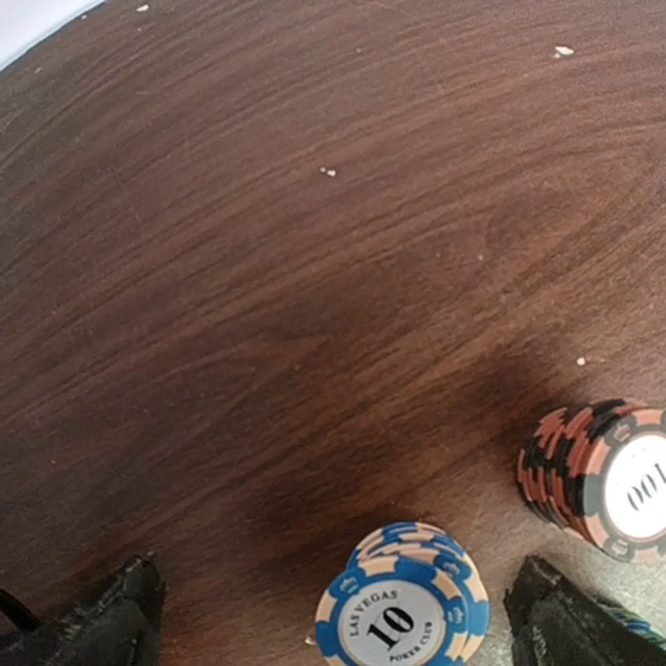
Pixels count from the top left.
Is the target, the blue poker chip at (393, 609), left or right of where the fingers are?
Right
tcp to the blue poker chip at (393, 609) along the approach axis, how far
6 millimeters
